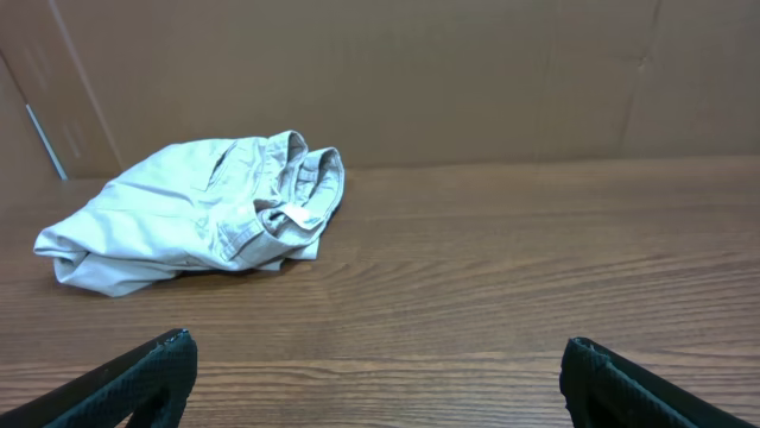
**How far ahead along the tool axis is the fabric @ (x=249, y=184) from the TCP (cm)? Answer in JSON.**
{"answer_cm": 36.4}

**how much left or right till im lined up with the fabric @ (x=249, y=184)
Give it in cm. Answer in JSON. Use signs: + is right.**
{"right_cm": -15.9}

